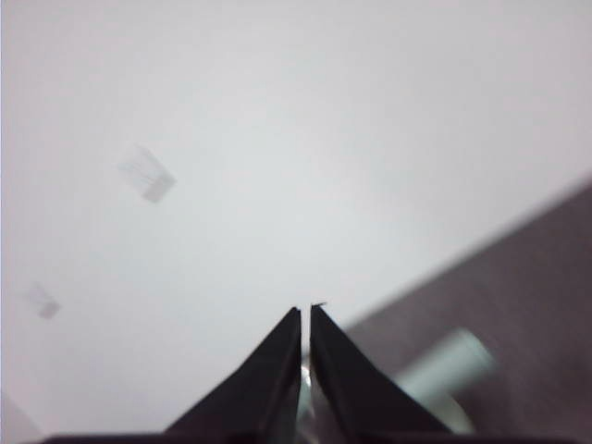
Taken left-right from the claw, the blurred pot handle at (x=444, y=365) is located 0.11 meters right.
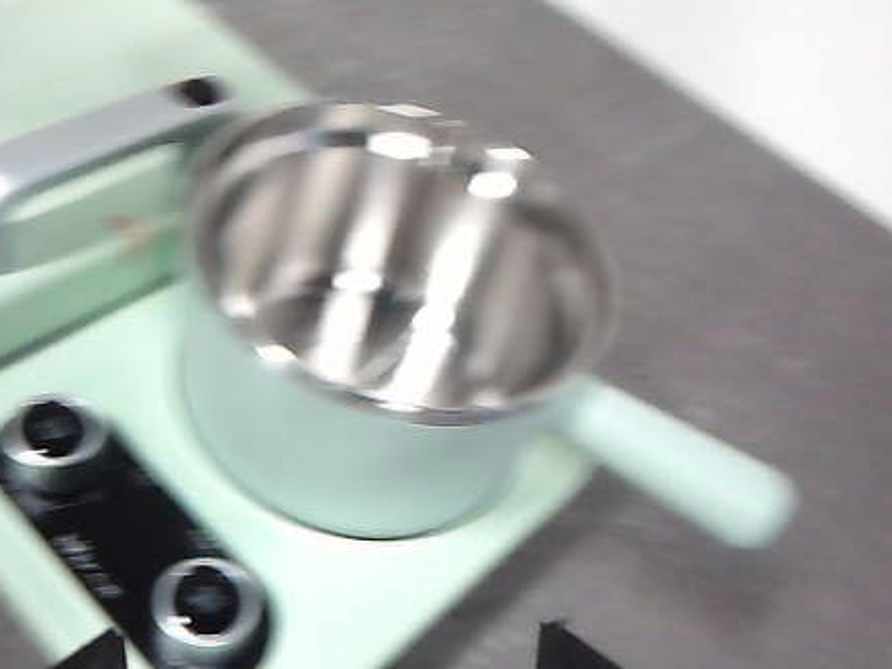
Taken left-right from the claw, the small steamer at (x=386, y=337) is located 0.02 meters right.
